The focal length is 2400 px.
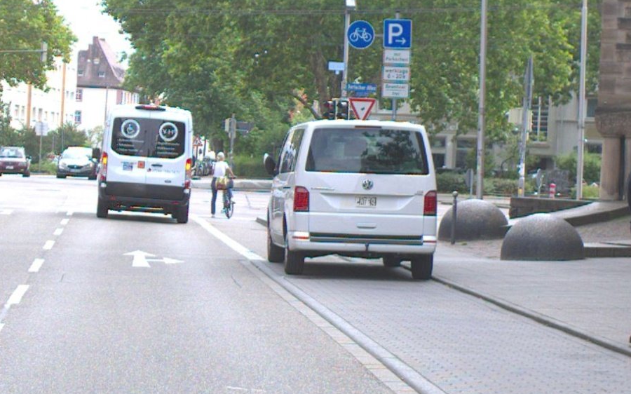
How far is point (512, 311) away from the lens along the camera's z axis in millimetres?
23884

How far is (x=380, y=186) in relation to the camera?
29.6 m

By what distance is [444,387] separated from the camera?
15513 millimetres

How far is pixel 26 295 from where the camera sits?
2349cm

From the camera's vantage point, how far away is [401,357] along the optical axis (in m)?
17.7

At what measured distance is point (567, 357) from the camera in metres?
18.4

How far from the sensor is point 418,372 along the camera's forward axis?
16.6m

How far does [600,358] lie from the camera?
18.6 m

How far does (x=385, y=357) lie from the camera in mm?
17753

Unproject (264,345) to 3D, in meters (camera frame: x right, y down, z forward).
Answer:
(-0.39, 1.14, 18.52)
